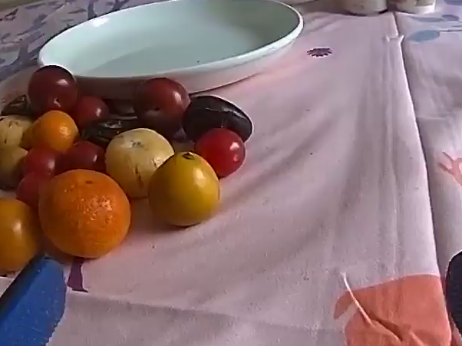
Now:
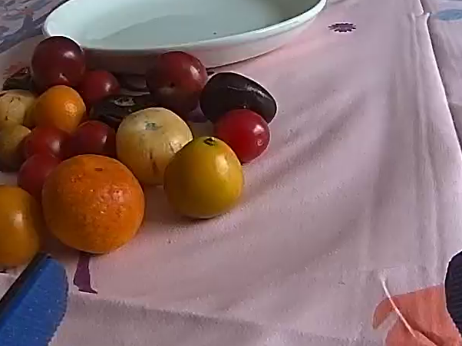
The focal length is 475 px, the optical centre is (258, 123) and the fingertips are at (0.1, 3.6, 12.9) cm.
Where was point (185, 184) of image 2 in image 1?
[167, 195]
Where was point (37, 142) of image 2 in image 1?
[34, 161]
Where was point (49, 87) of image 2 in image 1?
[44, 112]
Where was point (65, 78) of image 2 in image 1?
[59, 104]
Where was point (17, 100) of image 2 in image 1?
[15, 124]
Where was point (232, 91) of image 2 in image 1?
[210, 112]
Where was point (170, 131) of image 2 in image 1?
[154, 149]
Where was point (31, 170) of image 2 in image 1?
[28, 186]
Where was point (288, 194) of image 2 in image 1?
[261, 203]
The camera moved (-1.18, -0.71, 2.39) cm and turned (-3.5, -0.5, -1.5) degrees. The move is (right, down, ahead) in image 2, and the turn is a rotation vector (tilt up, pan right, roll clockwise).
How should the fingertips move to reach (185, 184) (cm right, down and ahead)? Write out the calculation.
Same point in image 1: (167, 195)
Lens distortion: small
Corrected for the turn = (167, 195) rotated by (3.5, 0.5, 1.5) degrees = (170, 163)
Shift in y = 163 - 184 = -21 px
Pixels from centre = 163 - 123 = 40 px
Depth = (focal length * move down - pixels from centre * move ahead) / shift = (475 * (-0.71) - 40 * 2.39) / (-21) = (-337.25 - 95.6) / (-21) = -432.85 / (-21) = 20.6 cm
Right of the camera = (x - centre x) * depth / focal length = (185 - 258) * 20.6 / 475 = -3.2 cm
Down from the camera = (y - centre y) * depth / focal length = (184 - 123) * 20.6 / 475 = 2.6 cm
From the fingertips = (right, down, depth) - fingertips = (-3.2, 2.6, 20.6) - (0.1, 3.6, 12.9) = (-3.3, -1.0, 7.7) cm
Between the fingers? no
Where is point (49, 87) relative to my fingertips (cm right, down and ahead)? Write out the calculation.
Same point in image 1: (44, 112)
Lens distortion: too large to triangulate
Depth by eye ~ 28.7 cm
Right of the camera ~ -13.6 cm
Down from the camera ~ -2.4 cm
From the fingertips = (right, down, depth) - fingertips = (-13.6, -2.4, 28.7) - (0.1, 3.6, 12.9) = (-13.7, -6.0, 15.8) cm
Between the fingers? no
